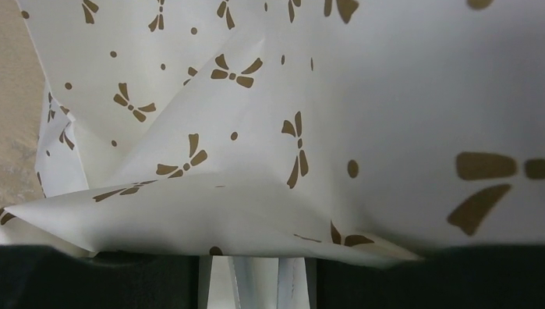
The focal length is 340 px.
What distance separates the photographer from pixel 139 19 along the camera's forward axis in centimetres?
16.4

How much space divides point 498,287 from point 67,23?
0.662ft

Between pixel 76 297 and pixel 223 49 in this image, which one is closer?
pixel 76 297

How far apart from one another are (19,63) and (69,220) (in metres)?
0.162

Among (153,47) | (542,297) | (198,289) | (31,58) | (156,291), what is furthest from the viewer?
(31,58)

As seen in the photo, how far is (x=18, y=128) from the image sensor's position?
7.90 inches

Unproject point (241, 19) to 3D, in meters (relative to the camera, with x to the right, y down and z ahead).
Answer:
(-0.013, -0.058, 0.143)

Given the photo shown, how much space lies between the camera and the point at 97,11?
0.165 m

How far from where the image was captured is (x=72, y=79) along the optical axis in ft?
0.560

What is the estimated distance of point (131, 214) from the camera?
8.1 centimetres

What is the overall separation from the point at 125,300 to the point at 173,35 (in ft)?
0.446

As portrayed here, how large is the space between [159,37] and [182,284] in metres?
0.125

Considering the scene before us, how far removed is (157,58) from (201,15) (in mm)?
33

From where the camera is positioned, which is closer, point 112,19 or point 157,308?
point 157,308

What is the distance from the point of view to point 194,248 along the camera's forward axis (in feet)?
0.267

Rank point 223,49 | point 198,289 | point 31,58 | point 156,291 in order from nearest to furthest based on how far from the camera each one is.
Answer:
point 156,291 < point 198,289 < point 223,49 < point 31,58

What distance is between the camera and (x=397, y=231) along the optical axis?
0.062 m

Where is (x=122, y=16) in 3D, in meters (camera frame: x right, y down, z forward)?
(-0.076, -0.069, 0.165)

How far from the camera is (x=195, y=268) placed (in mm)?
97

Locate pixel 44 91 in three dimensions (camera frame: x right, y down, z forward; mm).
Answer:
(-132, -36, 188)

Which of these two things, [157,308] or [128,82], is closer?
[157,308]

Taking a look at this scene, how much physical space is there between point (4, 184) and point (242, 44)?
0.636ft

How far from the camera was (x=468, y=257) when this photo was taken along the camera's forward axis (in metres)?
0.035
